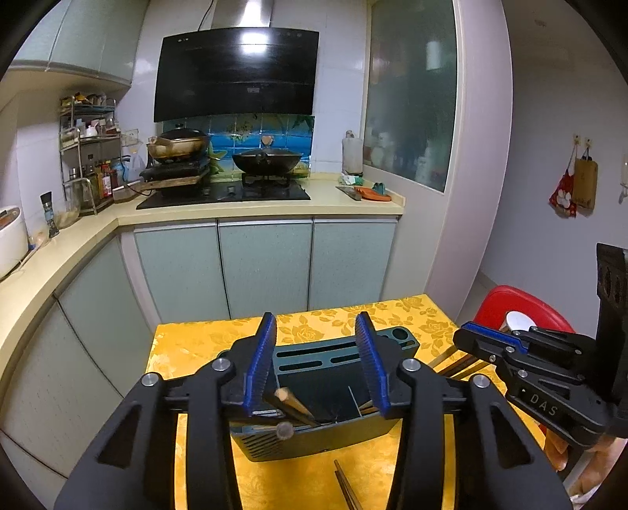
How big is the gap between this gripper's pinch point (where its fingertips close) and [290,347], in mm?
114

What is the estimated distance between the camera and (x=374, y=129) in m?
1.172

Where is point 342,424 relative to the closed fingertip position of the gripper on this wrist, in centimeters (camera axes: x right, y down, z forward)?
(3.0, 12.9, 7.1)

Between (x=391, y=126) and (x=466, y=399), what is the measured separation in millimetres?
1227

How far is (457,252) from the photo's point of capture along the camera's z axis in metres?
0.816

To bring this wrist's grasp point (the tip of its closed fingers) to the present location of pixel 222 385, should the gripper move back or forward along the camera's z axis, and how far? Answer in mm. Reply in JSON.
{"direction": "back", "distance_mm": 60}

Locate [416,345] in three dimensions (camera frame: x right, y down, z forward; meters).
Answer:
(0.113, 0.093, 0.239)

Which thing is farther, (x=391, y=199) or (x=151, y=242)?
(x=391, y=199)

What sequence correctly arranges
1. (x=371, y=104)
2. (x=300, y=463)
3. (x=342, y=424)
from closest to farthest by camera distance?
(x=342, y=424) → (x=300, y=463) → (x=371, y=104)

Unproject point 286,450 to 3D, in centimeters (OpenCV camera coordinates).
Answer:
(-3.1, 22.2, 21.9)

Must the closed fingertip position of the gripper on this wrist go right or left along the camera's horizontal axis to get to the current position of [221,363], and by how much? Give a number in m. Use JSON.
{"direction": "left", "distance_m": 0.033}

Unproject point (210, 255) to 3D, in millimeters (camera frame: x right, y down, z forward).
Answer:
(-405, -19, 895)

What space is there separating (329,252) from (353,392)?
0.782 m

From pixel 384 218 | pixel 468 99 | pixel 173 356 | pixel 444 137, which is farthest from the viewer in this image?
pixel 384 218

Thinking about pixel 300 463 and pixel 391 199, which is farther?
pixel 391 199

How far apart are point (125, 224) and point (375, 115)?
132.1 centimetres

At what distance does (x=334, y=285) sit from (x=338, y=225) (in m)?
0.294

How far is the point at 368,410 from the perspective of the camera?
0.807 feet

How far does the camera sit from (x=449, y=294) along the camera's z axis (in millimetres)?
920

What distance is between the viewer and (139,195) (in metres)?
0.980

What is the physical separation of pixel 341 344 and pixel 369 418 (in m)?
0.088

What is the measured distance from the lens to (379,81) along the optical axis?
102.1 cm

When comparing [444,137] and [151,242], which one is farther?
[151,242]

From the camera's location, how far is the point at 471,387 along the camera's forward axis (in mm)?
63

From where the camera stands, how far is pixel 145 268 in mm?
843

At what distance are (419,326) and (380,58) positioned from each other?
1357 mm

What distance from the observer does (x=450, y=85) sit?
57.1 cm
